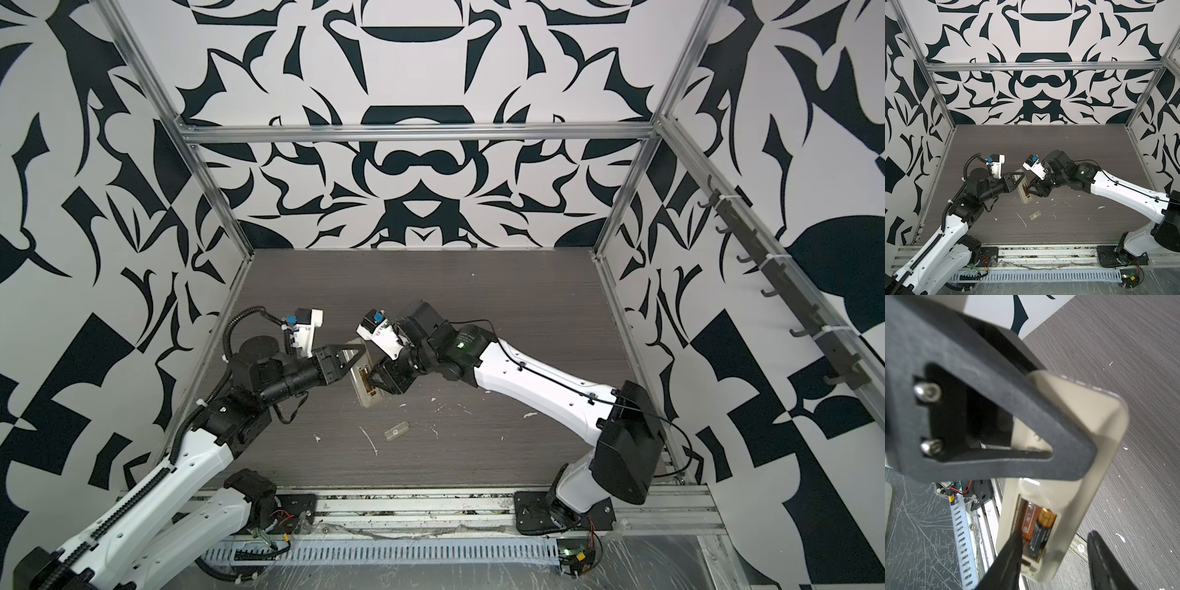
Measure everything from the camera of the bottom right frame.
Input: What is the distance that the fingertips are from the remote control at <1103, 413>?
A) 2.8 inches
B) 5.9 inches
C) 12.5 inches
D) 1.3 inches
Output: A
